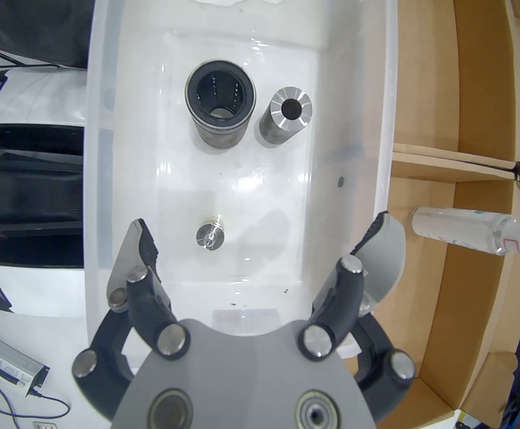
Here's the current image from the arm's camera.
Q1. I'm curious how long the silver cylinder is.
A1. 5.7 cm.

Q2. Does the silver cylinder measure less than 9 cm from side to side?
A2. Yep.

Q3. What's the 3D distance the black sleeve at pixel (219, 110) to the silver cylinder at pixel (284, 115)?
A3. 6.8 cm.

